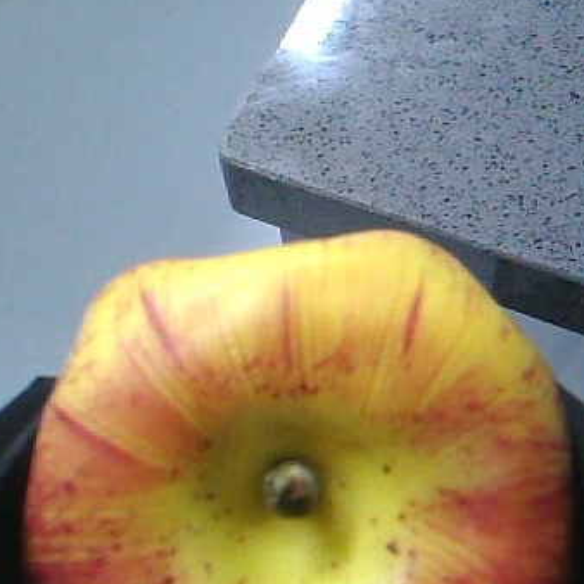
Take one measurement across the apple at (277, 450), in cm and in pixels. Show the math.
Real size ≈ 5.7 cm
Endpoints: (35, 450), (569, 450)
Size in pixels = 569 - 35 = 534 px
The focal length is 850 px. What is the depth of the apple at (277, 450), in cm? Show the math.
Depth = focal length * real size / size in pixels = 850 * 5.7 / 534 = 9.1 cm
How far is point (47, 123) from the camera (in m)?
1.477
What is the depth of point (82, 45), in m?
1.576
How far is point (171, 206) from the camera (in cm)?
137.0
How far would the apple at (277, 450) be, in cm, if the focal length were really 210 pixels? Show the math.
Depth = focal length * real size / size in pixels = 210 * 5.7 / 534 = 2.2 cm
